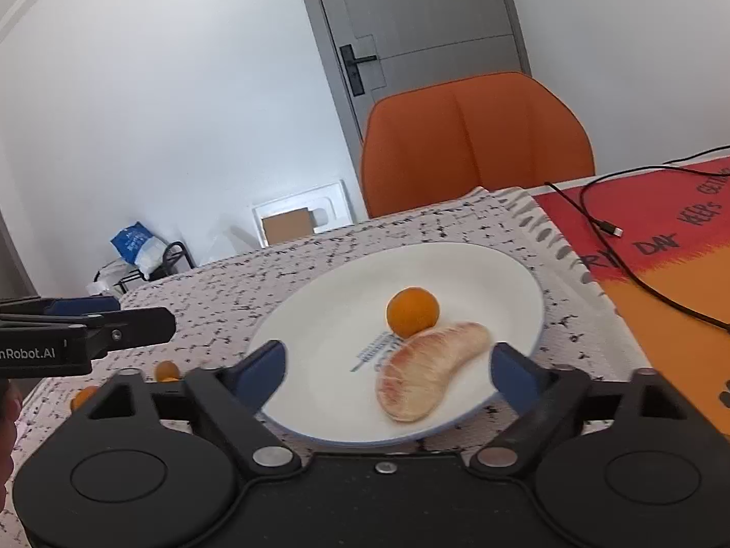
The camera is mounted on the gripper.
Operator: I'd like to know the width of the peeled segment. Reply in plain English.
Robot: It's about 38mm across.
Operator: Which is nearer to us in this shot, the white plate or the peeled segment? Reply in plain English.
Robot: It's the peeled segment.
Operator: Can you measure the peeled segment at (413,380) to the white plate at (330,322)? Reply in plain English.
Robot: Roughly 113mm in a straight line.
